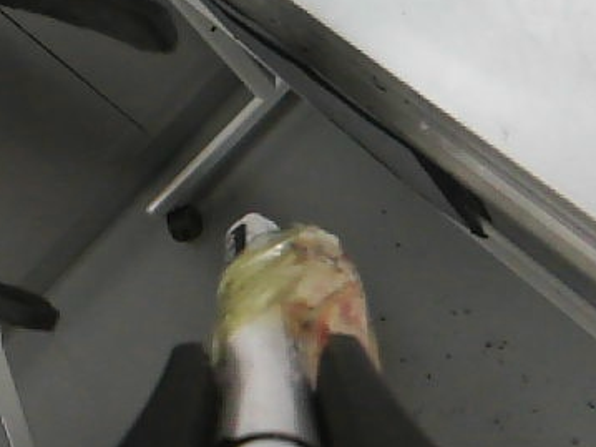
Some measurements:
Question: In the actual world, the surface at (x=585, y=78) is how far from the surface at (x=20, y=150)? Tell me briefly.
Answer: About 1.17 m.

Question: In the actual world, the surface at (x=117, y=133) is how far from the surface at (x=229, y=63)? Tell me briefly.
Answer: About 0.23 m.

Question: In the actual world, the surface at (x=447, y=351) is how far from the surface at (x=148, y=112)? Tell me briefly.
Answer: About 0.63 m.

